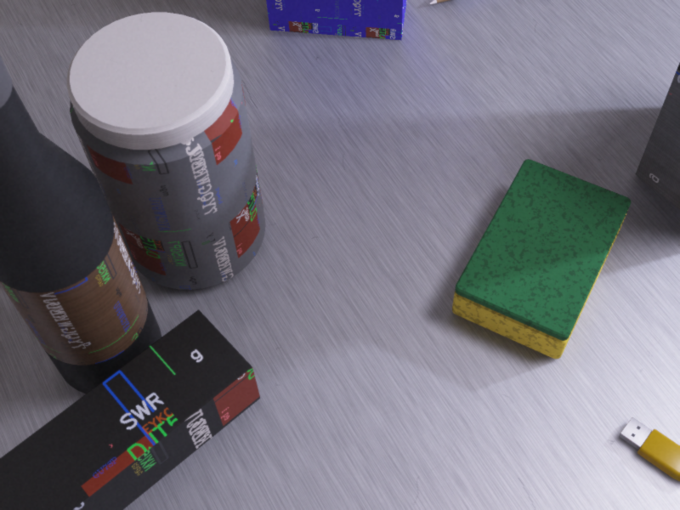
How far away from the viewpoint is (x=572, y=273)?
512 mm

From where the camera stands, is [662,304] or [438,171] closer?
[662,304]

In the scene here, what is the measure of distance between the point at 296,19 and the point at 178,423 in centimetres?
31.1

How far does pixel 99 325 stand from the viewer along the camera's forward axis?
0.45 metres

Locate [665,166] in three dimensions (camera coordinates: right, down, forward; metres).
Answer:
(0.193, -0.053, 0.555)

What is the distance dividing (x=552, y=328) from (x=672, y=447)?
3.37 inches

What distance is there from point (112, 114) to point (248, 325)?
6.16 inches

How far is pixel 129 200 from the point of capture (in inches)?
18.53

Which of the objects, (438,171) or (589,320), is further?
(438,171)

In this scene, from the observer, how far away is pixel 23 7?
678 millimetres

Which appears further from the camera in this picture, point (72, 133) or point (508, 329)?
point (72, 133)

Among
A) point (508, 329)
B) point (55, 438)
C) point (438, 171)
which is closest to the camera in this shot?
point (55, 438)

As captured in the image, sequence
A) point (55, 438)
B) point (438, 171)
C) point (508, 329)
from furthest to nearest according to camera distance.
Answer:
point (438, 171)
point (508, 329)
point (55, 438)

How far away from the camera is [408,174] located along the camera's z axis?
58.8 centimetres

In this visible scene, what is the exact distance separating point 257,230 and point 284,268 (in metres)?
0.03

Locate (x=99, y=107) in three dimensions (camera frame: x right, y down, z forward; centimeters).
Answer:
(-11.2, -6.9, 43.4)

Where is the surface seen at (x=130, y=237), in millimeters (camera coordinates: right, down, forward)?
(-114, -10, 510)

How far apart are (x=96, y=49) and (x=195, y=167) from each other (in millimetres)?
75

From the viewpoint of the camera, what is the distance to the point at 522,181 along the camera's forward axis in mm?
546

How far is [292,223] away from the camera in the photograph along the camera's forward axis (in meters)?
0.57

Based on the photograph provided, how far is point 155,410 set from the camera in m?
0.46

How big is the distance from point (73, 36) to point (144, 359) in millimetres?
290

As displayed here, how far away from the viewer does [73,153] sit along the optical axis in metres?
0.60
